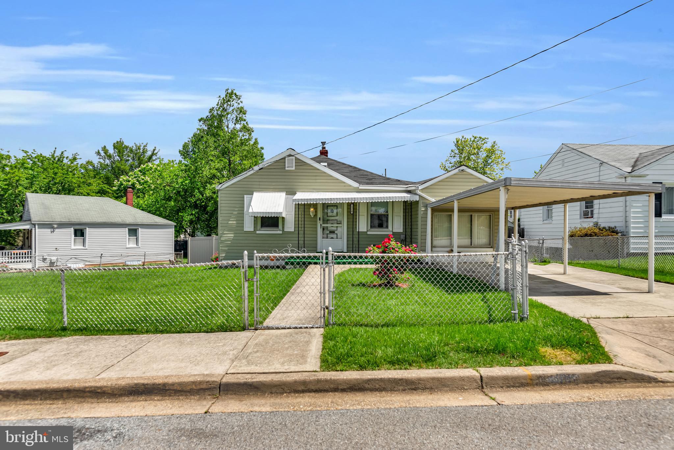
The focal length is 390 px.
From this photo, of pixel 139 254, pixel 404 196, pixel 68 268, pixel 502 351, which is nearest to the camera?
pixel 502 351

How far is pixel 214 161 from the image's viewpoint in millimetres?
26219

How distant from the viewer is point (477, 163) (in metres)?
36.7

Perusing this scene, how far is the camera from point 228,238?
610 inches

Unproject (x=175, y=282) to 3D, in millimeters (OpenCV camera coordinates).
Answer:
(-4304, 1524, 10273)

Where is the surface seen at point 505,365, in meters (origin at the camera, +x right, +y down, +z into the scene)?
(1.96, 1.64, 4.52)

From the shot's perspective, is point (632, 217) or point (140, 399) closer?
point (140, 399)

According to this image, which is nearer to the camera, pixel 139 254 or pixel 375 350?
pixel 375 350

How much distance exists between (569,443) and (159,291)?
27.1 feet

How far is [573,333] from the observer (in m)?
5.34

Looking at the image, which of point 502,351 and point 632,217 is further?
point 632,217

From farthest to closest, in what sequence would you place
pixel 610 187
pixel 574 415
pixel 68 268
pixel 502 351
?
pixel 610 187 > pixel 68 268 > pixel 502 351 > pixel 574 415

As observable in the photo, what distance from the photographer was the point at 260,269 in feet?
45.0

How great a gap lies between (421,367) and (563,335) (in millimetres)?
2202

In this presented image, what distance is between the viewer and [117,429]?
3502 millimetres

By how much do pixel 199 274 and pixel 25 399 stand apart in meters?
8.38

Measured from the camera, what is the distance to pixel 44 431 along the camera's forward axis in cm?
349

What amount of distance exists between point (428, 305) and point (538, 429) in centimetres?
366

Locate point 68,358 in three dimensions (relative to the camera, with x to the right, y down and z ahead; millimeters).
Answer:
(-3418, 1702, 4918)

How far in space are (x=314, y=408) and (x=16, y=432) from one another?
2.69 m

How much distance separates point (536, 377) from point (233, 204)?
42.9ft

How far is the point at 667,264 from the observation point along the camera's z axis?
1268 cm

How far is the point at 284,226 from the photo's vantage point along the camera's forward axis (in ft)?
50.3
